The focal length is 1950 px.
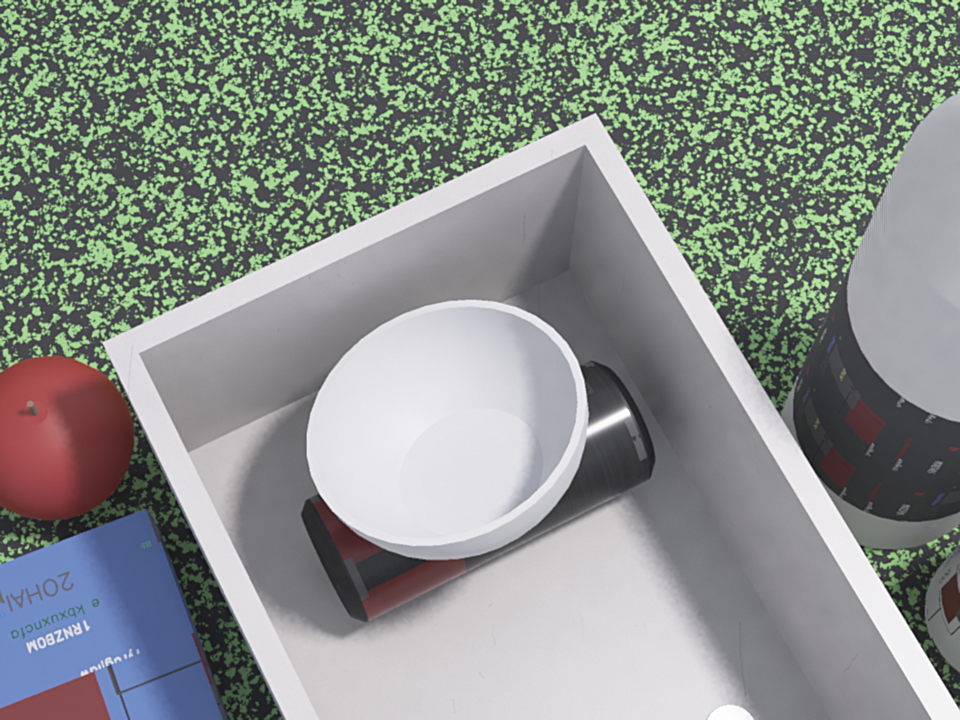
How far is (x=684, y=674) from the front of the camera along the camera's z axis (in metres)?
0.772

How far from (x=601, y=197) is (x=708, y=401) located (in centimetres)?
8.7

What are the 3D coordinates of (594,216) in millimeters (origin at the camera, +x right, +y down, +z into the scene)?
(44, -56, 757)

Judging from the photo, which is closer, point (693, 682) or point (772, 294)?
point (693, 682)

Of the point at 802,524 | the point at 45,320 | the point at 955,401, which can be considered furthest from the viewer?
the point at 45,320

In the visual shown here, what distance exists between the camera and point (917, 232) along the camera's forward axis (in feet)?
1.913

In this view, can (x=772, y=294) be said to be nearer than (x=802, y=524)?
No

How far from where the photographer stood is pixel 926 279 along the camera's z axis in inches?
22.98

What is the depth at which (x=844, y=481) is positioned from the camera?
744mm

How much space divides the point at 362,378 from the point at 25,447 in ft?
0.431

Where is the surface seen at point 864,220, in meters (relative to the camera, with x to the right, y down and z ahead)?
(0.167, -0.060, 0.847)

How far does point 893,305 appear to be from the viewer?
615mm

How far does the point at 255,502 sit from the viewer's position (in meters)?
0.795

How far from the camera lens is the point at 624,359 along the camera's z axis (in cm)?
81.3

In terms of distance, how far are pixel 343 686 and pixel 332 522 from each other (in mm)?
74

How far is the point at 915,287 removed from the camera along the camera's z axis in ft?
1.947

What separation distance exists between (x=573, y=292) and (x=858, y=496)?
0.156 metres

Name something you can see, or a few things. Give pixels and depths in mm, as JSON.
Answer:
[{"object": "bowl", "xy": [449, 429], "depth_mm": 749}]
